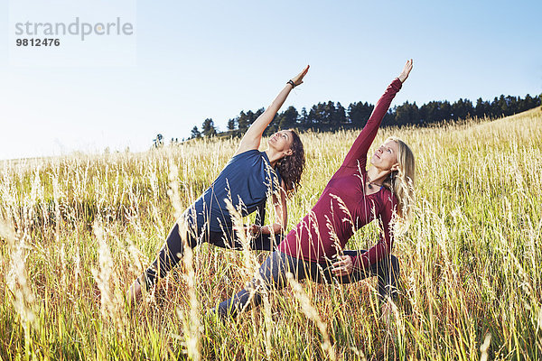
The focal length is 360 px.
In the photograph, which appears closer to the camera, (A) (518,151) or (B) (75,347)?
(B) (75,347)

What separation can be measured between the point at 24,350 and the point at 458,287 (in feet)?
8.09

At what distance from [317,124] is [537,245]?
60708 millimetres

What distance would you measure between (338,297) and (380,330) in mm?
474

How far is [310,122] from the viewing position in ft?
204

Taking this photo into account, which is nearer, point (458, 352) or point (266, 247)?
point (458, 352)

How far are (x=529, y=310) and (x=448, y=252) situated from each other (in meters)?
0.78

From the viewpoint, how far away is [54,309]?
6.62 feet

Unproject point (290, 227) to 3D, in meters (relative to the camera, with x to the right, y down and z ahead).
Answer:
(0.20, 0.48, 3.62)

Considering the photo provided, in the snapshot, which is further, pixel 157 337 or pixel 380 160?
pixel 380 160

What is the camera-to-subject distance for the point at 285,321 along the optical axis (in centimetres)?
198

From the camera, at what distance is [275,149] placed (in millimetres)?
2988

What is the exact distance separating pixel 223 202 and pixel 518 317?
2.00 m

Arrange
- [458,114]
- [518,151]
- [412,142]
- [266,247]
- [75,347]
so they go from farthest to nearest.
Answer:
[458,114] > [412,142] > [518,151] > [266,247] > [75,347]

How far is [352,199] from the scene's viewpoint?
7.93 ft

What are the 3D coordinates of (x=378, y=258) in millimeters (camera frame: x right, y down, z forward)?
(701, 512, 2352)

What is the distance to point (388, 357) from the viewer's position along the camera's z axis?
188 cm

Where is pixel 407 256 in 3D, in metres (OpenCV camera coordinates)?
(1.07, 0.59, 2.80)

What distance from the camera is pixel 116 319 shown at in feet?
4.88

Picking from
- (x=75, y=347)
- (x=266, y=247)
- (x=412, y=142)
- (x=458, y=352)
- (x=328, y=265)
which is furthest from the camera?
(x=412, y=142)

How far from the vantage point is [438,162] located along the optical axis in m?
6.23

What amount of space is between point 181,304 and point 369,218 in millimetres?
1400

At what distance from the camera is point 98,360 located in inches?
60.1
